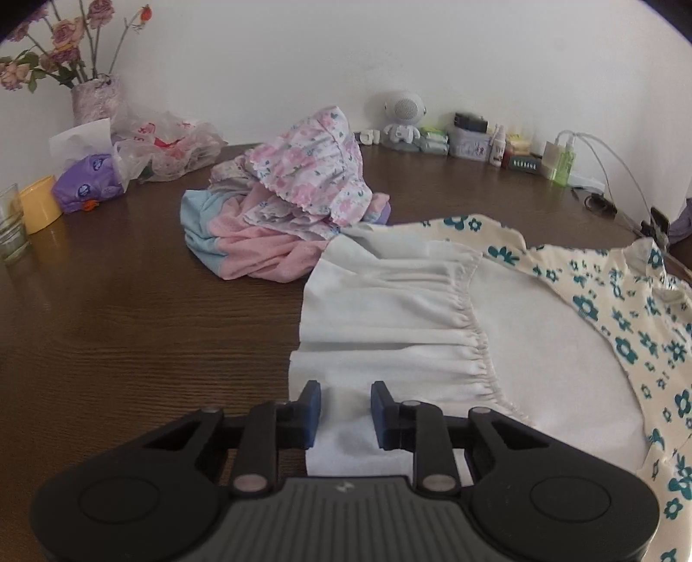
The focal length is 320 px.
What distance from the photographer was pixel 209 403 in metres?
0.171

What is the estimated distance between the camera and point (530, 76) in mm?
519

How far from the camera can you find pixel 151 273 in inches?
10.29

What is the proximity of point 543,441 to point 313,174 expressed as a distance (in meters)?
0.268

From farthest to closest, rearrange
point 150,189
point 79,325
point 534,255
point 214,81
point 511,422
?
point 214,81, point 150,189, point 534,255, point 79,325, point 511,422

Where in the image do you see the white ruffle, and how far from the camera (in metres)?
(389, 311), 0.218 metres

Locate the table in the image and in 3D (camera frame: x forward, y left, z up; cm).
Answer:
(130,324), at (21.3, 16.9, -1.0)

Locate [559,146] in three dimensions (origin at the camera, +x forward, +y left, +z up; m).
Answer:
(0.548, -0.498, 0.384)

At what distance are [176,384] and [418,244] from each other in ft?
0.707

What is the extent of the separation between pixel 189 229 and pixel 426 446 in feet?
0.959

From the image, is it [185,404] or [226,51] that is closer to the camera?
[185,404]

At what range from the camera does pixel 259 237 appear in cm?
26.5

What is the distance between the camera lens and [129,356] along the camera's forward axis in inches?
7.50

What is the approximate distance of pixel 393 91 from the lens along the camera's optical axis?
0.571m

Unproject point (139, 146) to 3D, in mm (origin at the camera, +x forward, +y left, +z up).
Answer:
(423, 361, 291)

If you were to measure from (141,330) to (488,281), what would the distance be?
287 millimetres

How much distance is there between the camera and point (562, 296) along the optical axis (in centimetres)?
25.1

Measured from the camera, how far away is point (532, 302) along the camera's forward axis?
0.246 meters

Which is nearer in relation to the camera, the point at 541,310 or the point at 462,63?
the point at 541,310
